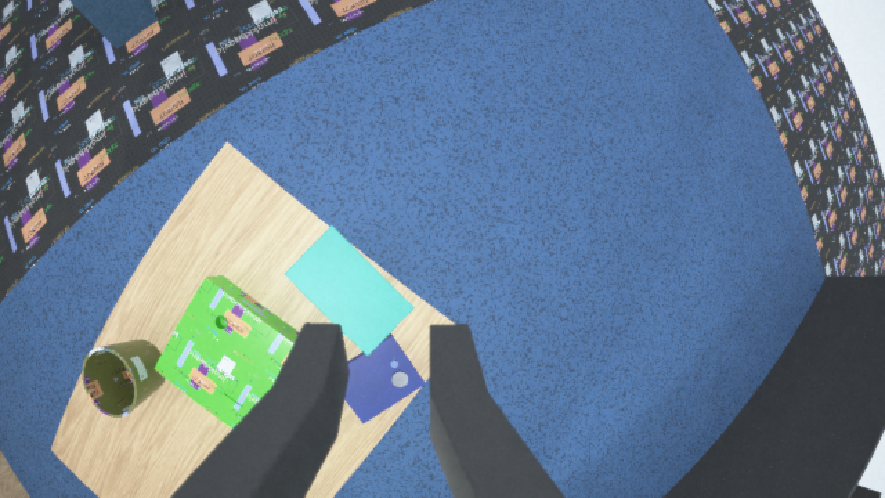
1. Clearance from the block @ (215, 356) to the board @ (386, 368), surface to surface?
0.6 centimeters
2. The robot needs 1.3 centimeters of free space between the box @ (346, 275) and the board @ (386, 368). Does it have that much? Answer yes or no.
yes
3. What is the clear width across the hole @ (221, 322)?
1.7 centimeters
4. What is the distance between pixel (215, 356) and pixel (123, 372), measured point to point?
19.0 centimeters
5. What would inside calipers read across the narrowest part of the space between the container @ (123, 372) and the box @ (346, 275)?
24.0 centimeters
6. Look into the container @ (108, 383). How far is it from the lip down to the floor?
9.4 centimeters
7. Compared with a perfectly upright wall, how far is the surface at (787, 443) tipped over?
0 deg
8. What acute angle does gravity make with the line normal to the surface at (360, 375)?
0 deg
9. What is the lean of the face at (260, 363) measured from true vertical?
90 deg
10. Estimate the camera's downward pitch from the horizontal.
78 deg
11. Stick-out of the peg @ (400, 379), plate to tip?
0.7 centimeters
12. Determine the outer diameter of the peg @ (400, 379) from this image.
2.1 centimeters
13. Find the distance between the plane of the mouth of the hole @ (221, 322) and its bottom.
1.9 centimeters
